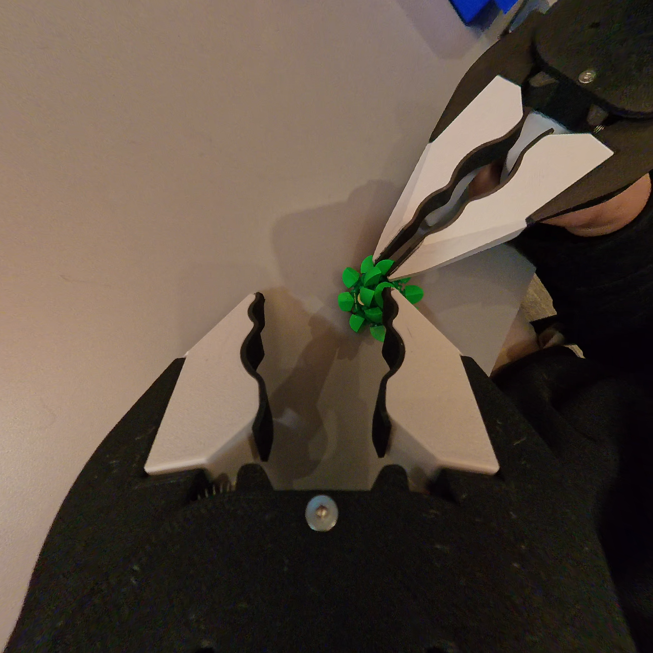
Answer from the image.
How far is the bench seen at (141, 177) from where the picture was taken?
Roughly 13.3 cm from the viewpoint.
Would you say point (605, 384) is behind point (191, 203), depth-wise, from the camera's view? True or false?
true
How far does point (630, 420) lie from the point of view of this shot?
Looks like 19.6 cm.
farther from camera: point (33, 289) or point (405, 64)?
Farther: point (405, 64)
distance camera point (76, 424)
Depth: 11.5 cm.
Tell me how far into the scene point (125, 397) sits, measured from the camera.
Estimated at 12.3 cm.
